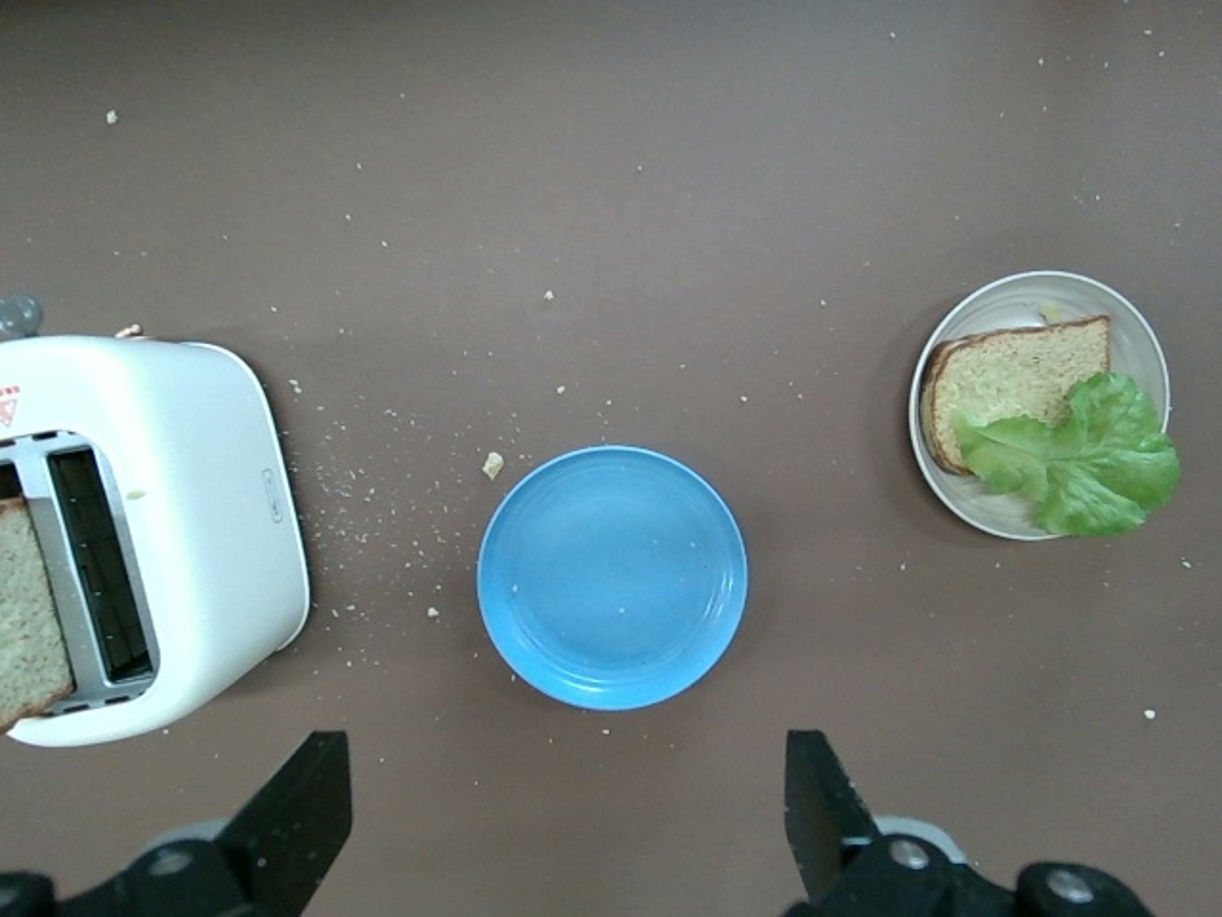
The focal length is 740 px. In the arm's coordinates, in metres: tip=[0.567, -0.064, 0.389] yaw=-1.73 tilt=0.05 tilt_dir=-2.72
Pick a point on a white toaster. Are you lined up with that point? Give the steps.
White toaster: pixel (142, 457)
Where the gripper would land: (591, 485)
Error right in the image ≈ -0.234 m
Error up in the image ≈ 0.042 m
Image right, in the arm's axes = (cos(yaw), sin(yaw)) = (cos(-1.73), sin(-1.73)) = (-0.159, -0.987)
Image up, in the arm's axes = (-sin(yaw), cos(yaw)) = (0.987, -0.159)
Move = error right * image right + error up * image up = -0.234 * (-0.159, -0.987) + 0.042 * (0.987, -0.159) = (0.079, 0.224) m
Target = tip + move = (0.567, -0.064) + (0.079, 0.224) = (0.646, 0.160) m
Length of the move = sqrt(0.079^2 + 0.224^2) = 0.238 m
Lined up (within 0.02 m)? 0.238 >= 0.02, so no
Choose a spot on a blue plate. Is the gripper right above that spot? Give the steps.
Blue plate: pixel (613, 554)
Where the gripper would land: (591, 485)
Error right in the image ≈ 0.016 m
Error up in the image ≈ -0.053 m
Image right, in the arm's axes = (cos(yaw), sin(yaw)) = (cos(-1.73), sin(-1.73)) = (-0.159, -0.987)
Image up, in the arm's axes = (-sin(yaw), cos(yaw)) = (0.987, -0.159)
Move = error right * image right + error up * image up = 0.016 * (-0.159, -0.987) + (-0.053) * (0.987, -0.159) = (-0.055, -0.007) m
Target = tip + move = (0.567, -0.064) + (-0.055, -0.007) = (0.512, -0.071) m
Length of the move = sqrt((-0.055)^2 + (-0.007)^2) = 0.055 m
Lined up (within 0.02 m)? 0.055 >= 0.02, so no
